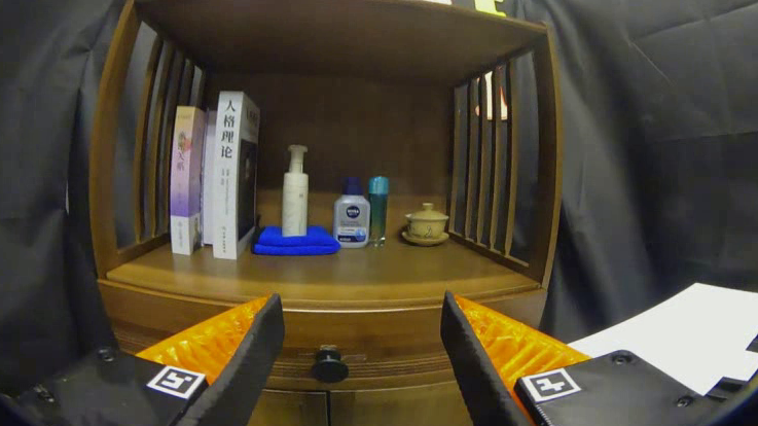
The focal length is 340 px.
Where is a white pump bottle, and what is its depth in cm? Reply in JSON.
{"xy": [294, 179], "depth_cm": 55.5}
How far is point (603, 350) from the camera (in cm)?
33.9
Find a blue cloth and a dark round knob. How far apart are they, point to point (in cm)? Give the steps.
Blue cloth: at (317, 243), depth ≈ 50.5 cm
Dark round knob: at (326, 369), depth ≈ 26.1 cm
Offset across the image ≈ 9.3 cm
Depth offset = 50.5 - 26.1 = 24.4 cm
Distance = √(offset across the image² + depth offset²) = √(9.3² + 24.4²) = 26.1 cm
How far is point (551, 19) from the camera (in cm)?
130.3
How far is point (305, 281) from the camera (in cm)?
37.8
